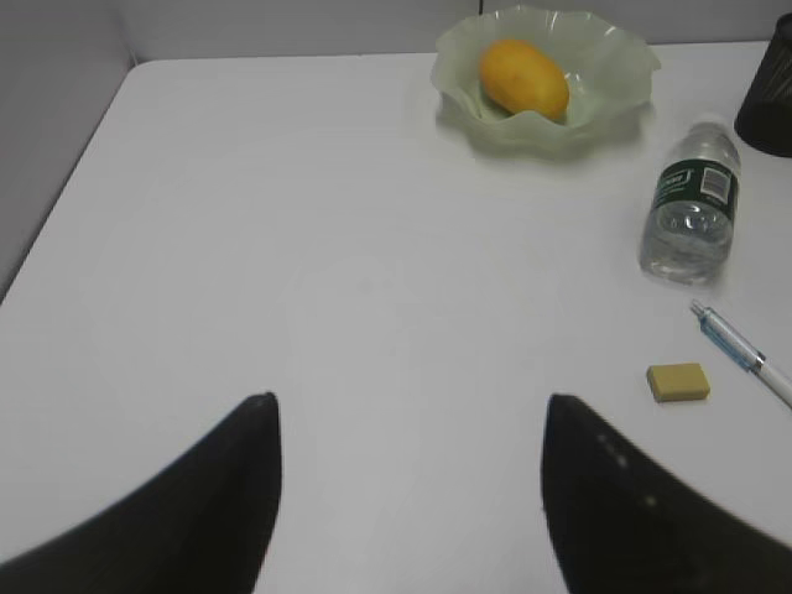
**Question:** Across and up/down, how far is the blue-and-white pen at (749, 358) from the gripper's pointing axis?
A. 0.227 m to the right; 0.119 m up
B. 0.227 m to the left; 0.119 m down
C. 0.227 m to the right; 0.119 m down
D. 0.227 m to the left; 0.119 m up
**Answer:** C

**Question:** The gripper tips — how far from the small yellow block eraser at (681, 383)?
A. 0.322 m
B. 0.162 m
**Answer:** A

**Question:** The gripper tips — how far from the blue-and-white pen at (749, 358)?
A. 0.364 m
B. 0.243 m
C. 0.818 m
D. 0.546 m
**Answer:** A

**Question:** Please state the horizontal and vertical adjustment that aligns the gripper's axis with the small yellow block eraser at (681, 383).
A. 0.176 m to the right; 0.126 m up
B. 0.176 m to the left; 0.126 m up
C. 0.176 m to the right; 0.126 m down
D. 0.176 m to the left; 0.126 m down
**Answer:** C

